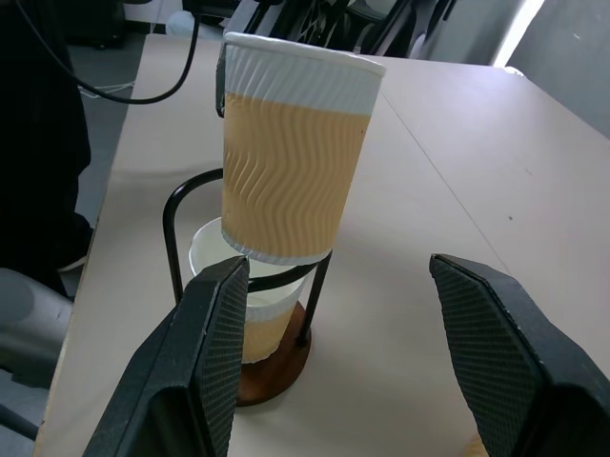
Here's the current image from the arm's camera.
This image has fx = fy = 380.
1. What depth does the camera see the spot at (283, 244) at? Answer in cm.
~16.6 cm
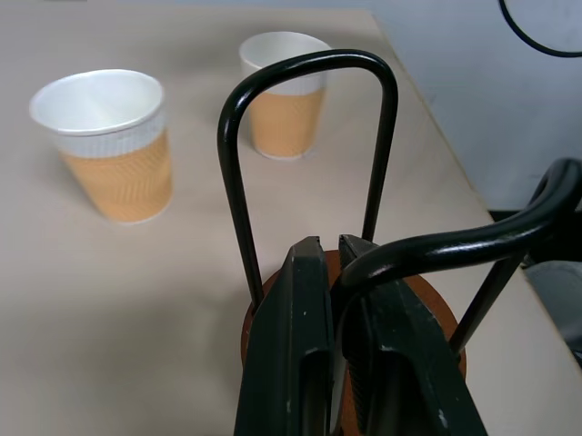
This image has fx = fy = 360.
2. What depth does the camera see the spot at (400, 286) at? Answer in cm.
~7.1 cm
